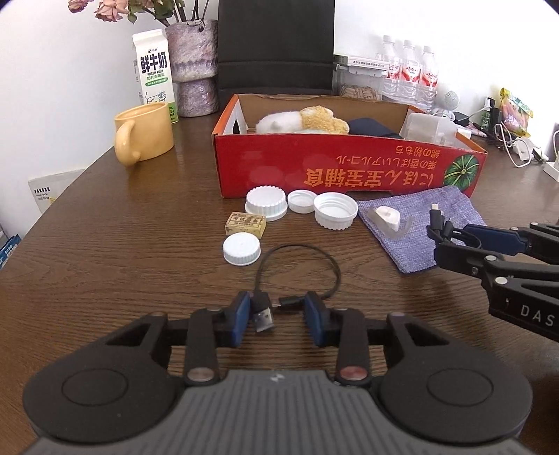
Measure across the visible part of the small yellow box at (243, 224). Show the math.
Actual size ≈ 3.3 cm
Edges: (226, 223), (265, 227)
Apparent size = √((265 - 226)² + (227 - 223)²) = 39 px
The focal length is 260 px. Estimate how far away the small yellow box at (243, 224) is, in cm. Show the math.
Distance from the camera = focal length × actual size / apparent size = 260 × 3.3 / 39 = 22.0 cm
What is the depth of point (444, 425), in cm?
3.5
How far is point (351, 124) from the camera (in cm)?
35.9
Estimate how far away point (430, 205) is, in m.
0.25
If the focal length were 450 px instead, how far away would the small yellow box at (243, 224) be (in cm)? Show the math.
Distance from the camera = focal length × actual size / apparent size = 450 × 3.3 / 39 = 38.1 cm
